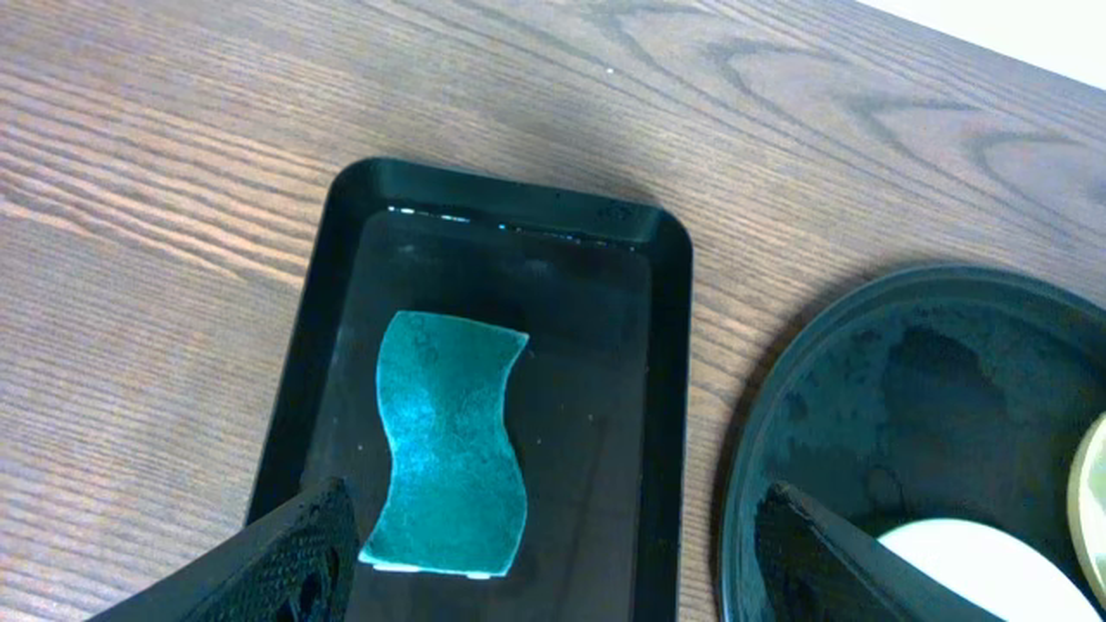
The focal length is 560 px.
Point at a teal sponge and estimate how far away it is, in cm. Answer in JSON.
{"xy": [451, 520], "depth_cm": 24.9}
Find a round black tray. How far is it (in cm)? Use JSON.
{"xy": [930, 399], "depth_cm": 33.6}
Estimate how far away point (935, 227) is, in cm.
37.8
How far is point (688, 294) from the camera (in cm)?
30.4
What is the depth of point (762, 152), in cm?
37.3
